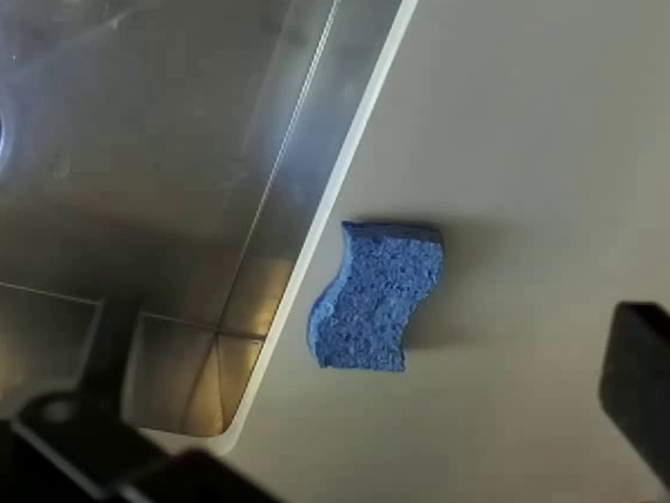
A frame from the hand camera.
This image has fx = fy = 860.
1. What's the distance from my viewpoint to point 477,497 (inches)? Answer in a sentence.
The z-distance from the camera to point 477,497 is 28.9 inches.
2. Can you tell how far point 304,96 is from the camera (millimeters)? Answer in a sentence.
From the viewpoint of this photo, point 304,96 is 690 millimeters away.
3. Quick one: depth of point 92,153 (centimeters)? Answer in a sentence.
The camera is separated from point 92,153 by 69.3 centimeters.
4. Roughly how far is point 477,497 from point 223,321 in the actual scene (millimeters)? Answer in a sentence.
A straight line from point 477,497 to point 223,321 would be 266 millimeters long.
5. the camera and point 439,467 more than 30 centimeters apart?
Yes.
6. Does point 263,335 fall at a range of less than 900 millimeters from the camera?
Yes.
